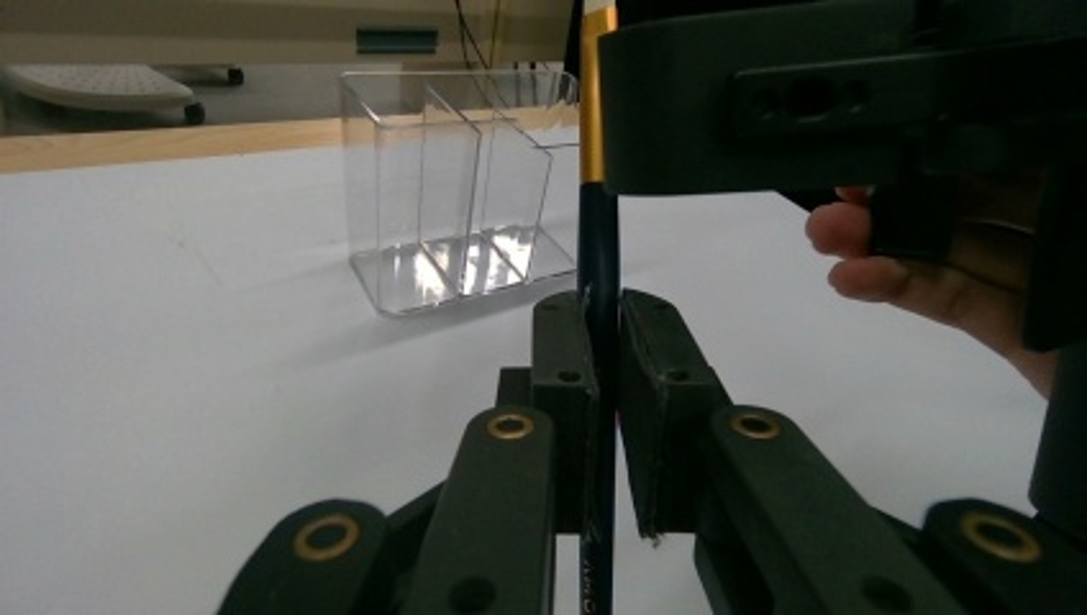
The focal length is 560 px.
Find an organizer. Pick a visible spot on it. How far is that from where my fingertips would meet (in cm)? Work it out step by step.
Where the fingertips would meet: pixel (591, 344), depth: about 11.4 cm
Organizer: pixel (457, 137), depth: about 23.5 cm
Forward = object depth - fingertip depth = 23.5 - 11.4 = 12.1 cm
Right of the fingertips: about -4.6 cm
Down from the fingertips: about -8.0 cm
Distance = sqrt(forward^2 + right^2 + down^2) = sqrt(12.1^2 + (-4.6)^2 + (-8.0)^2) = 15.2 cm
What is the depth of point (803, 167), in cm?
7.5
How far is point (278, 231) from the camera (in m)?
0.321
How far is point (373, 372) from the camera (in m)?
0.252
